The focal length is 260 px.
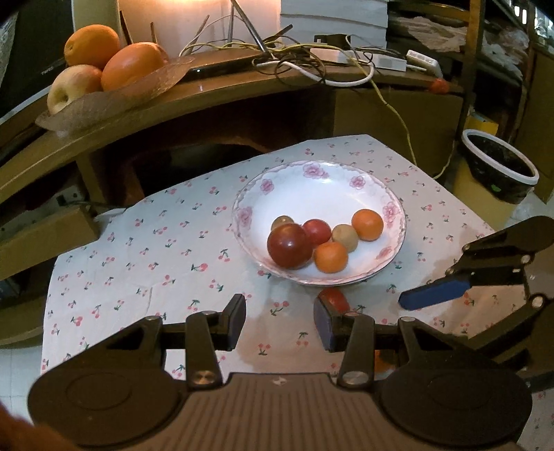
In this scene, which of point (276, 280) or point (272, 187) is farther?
point (272, 187)

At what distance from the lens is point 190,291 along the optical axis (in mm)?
239

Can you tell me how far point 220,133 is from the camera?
388mm

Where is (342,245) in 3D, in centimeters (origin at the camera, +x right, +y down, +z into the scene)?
(5.9, 0.5, 23.4)

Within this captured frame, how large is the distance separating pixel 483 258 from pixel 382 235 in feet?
0.394

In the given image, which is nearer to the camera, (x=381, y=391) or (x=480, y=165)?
(x=381, y=391)

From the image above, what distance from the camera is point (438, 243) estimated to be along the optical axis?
264 millimetres

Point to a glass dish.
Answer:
(104, 101)

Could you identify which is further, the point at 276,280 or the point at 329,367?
the point at 276,280

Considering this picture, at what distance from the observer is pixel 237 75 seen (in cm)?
34.2

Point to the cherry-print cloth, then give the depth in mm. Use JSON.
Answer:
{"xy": [145, 257], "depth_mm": 270}

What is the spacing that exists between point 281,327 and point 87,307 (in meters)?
0.214

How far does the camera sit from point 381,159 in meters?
0.383

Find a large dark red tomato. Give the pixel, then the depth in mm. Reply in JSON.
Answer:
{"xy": [289, 245], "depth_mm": 220}

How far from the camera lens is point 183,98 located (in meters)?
0.270

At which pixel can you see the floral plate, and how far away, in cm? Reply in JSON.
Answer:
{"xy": [312, 187], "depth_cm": 32.1}

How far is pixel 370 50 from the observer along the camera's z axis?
49.5cm

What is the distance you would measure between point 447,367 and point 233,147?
41.8 centimetres

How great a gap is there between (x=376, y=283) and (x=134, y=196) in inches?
14.13

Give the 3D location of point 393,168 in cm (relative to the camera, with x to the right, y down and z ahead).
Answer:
(18.1, -11.3, 36.7)

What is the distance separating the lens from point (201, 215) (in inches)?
12.31
